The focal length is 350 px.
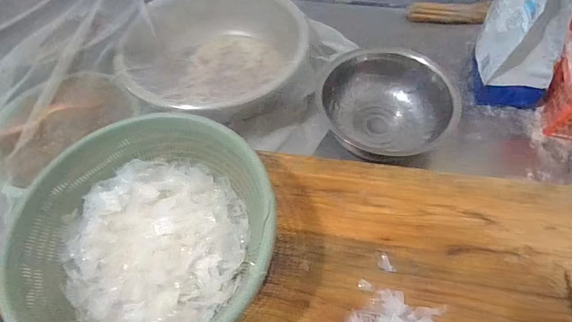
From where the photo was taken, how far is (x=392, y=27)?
0.95m

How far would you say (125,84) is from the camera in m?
0.65

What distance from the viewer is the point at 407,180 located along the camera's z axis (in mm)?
580

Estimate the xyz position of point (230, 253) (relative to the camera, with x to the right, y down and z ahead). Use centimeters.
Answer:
(-7.6, 12.6, 47.1)

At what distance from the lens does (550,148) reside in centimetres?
68.9

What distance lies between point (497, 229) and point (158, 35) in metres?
0.73

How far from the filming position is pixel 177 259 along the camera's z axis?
458 mm

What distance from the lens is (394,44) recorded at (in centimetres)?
95.6

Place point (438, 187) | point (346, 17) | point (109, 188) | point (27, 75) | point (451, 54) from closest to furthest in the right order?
point (109, 188) < point (438, 187) < point (27, 75) < point (451, 54) < point (346, 17)

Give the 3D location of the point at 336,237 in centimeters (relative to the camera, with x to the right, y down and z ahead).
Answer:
(7.6, 11.7, 53.3)

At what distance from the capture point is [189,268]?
1.495 ft

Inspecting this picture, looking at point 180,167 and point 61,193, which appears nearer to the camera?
point 61,193

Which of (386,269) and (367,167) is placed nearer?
(386,269)

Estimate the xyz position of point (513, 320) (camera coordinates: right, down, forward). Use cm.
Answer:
(29.8, 20.9, 46.9)

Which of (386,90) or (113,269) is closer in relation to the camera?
(113,269)

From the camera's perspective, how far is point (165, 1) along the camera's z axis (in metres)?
0.77

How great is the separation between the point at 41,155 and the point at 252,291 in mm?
457

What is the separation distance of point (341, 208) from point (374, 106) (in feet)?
0.96

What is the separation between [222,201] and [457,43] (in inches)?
28.23

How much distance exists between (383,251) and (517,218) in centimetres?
20.9

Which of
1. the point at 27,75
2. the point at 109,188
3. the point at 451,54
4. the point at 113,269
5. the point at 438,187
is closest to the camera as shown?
the point at 113,269

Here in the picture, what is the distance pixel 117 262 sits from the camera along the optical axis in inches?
18.05

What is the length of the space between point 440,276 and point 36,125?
0.68 meters
